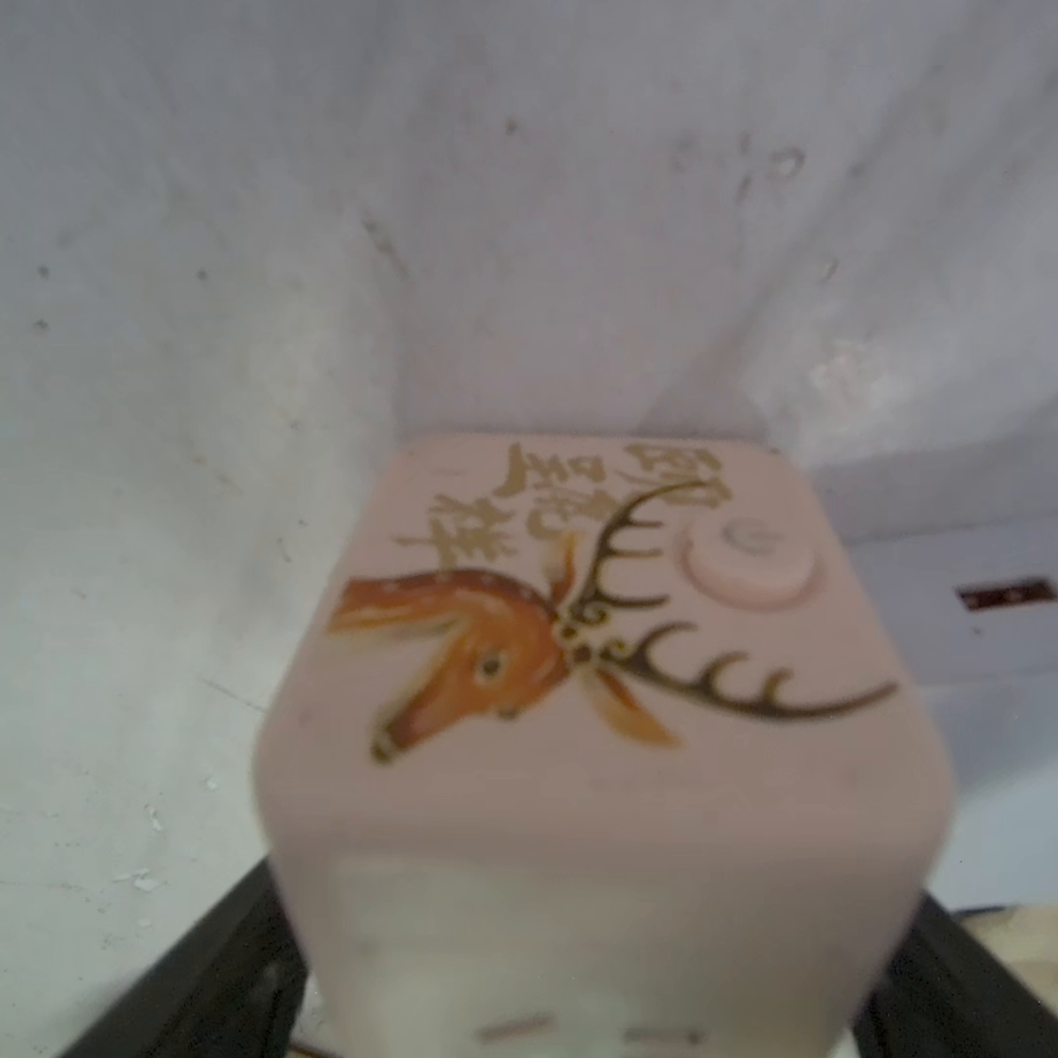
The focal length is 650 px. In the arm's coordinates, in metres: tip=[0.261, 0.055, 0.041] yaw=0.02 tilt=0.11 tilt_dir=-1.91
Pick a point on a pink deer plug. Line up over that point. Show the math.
Pink deer plug: at (595, 667)
Where the gripper would land: (578, 708)
Offset right in the image ≈ 0.002 m
Offset up in the image ≈ 0.051 m
Image right, in the arm's axes = (cos(yaw), sin(yaw)) = (cos(0.02), sin(0.02)) = (1.000, 0.020)
Image up, in the arm's axes = (-sin(yaw), cos(yaw)) = (-0.020, 1.000)
Move = offset right × image right + offset up × image up = 0.002 × (1.000, 0.020) + 0.051 × (-0.020, 1.000) = (0.001, 0.051) m
Goal = tip + move = (0.261, 0.055) + (0.001, 0.051) = (0.262, 0.106) m
Distance to move = √(0.001² + 0.051²) = 0.051 m
Lined up already (within 0.02 m)? 0.051 ≥ 0.02, so no
